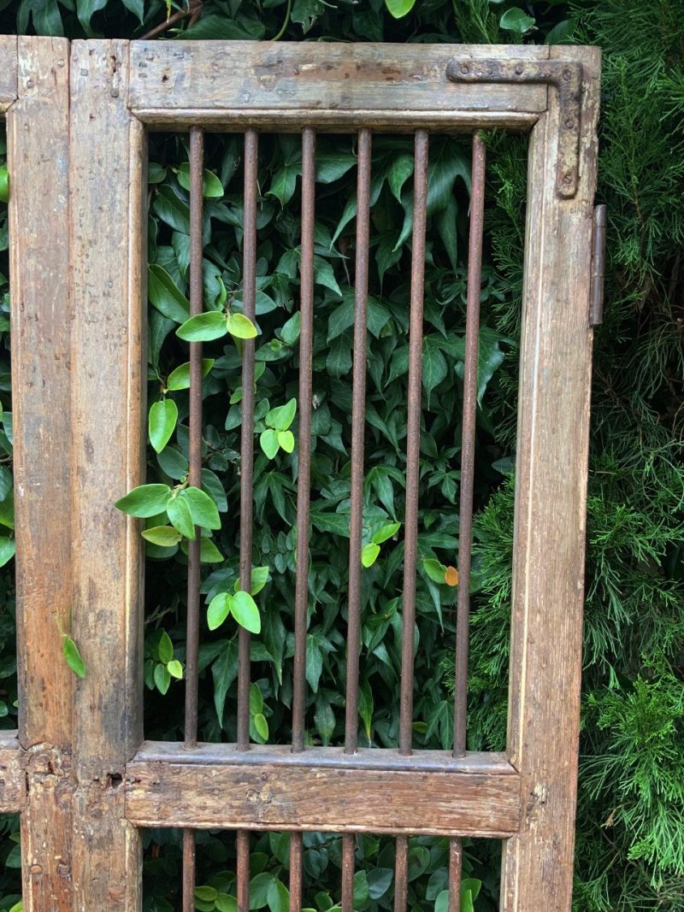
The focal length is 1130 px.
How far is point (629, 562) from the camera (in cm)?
118.4
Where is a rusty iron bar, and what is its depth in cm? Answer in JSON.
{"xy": [356, 441], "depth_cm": 112.7}
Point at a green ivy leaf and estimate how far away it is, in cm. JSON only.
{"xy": [166, 295], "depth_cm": 114.0}
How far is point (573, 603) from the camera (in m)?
1.111
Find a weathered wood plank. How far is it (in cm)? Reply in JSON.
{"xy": [322, 81], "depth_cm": 108.7}
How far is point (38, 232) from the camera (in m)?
1.105
